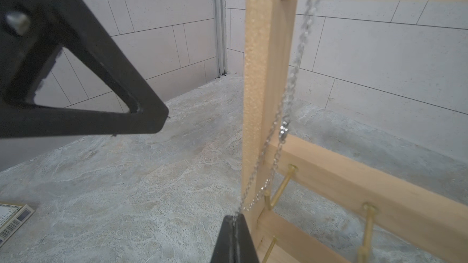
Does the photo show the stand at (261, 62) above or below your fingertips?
above
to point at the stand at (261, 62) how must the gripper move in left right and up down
1.2 cm right; 7.4 cm up
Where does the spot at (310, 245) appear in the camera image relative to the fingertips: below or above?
below
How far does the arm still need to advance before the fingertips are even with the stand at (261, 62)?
approx. 2.0 cm
